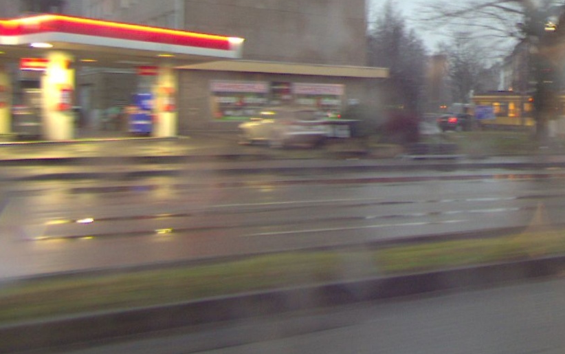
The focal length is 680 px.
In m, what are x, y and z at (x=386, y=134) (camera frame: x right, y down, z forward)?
(3.76, -1.43, 24.31)

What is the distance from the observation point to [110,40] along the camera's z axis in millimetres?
26510

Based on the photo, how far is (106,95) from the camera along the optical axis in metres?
47.4

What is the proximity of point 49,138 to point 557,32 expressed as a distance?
21260 mm

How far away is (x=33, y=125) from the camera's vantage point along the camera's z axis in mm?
28462

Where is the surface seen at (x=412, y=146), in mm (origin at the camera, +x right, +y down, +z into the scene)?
(4377, -969, 22761)

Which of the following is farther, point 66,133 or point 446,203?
point 66,133

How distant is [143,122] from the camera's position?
104ft

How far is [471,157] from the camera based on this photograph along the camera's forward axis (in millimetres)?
23228

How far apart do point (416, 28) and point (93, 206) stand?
74.9 feet

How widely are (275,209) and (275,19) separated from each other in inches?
1324

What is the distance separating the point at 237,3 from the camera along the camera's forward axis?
135ft

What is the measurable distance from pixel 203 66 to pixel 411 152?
20652 millimetres

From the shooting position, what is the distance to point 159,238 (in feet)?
94.4

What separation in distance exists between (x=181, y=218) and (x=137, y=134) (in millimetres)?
22357

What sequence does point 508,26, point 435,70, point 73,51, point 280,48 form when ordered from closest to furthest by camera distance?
point 435,70
point 508,26
point 73,51
point 280,48

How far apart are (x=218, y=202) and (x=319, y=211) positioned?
196 cm

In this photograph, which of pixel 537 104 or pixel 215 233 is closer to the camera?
pixel 537 104

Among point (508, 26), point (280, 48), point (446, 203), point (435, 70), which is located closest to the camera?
point (446, 203)

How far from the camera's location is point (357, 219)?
904cm

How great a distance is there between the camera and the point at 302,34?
43299 millimetres

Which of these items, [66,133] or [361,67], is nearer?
[66,133]

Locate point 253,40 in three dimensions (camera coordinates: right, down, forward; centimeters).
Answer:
(-170, -801, 4194)
